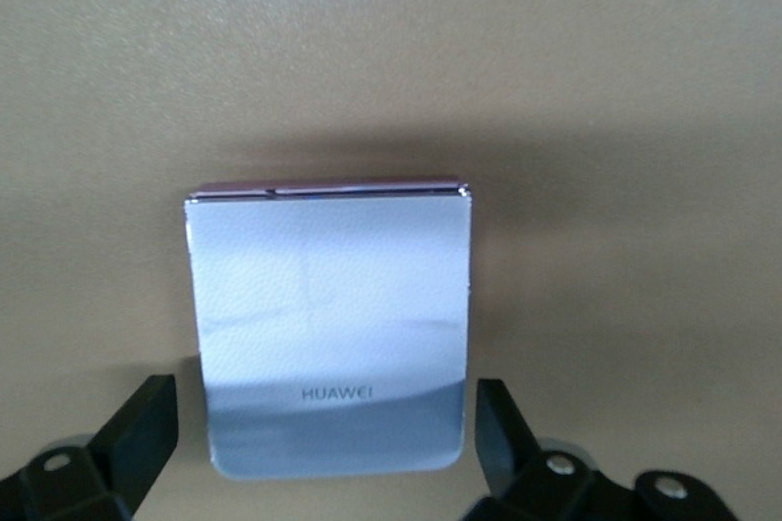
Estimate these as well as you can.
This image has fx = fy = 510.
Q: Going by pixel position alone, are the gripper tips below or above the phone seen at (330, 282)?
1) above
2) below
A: 2) below
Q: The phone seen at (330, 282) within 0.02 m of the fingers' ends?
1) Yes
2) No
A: 2) No
